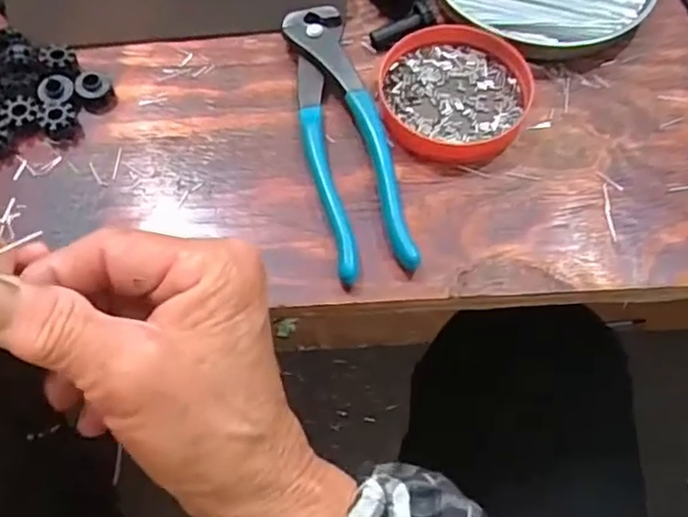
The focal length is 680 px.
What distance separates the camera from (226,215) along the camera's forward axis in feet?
1.11

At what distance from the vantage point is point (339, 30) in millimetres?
380

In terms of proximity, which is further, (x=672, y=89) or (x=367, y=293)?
(x=672, y=89)

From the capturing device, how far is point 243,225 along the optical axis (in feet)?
1.11

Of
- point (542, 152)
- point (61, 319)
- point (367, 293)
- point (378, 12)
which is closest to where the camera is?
point (61, 319)

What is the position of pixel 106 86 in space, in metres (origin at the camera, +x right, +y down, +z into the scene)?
(-0.128, -0.093, 0.364)

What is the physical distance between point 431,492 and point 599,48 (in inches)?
11.02

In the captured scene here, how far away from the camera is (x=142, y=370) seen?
193 millimetres

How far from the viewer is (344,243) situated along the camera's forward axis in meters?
0.32

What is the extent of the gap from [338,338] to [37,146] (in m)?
0.80

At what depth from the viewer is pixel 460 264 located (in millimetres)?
326

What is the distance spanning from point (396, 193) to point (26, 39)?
224mm

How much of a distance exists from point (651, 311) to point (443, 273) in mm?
979

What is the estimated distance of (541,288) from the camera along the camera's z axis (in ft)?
1.05

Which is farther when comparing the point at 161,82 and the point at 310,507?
the point at 161,82

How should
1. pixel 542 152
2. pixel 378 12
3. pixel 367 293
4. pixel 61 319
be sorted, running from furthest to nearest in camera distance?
pixel 378 12 → pixel 542 152 → pixel 367 293 → pixel 61 319

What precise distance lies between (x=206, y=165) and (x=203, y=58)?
75 millimetres

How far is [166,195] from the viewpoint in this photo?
0.34 metres

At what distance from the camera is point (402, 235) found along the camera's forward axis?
318 millimetres

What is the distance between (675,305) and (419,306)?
0.96m

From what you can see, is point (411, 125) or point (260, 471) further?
point (411, 125)

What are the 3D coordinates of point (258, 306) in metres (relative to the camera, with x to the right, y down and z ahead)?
(-0.028, 0.016, 0.221)

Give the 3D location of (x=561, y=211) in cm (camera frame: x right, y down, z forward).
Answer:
(10.9, -2.4, 33.9)
